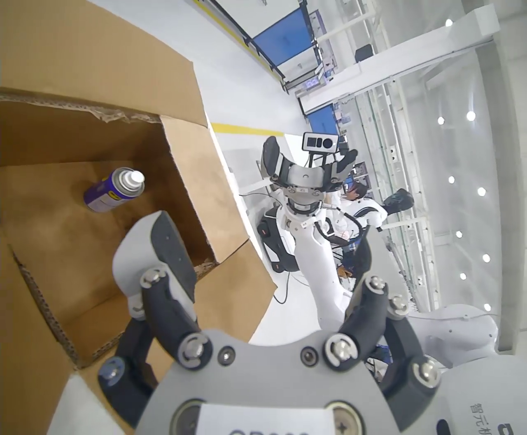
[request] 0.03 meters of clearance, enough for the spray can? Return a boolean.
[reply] False
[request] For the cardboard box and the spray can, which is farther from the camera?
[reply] Probably the spray can.
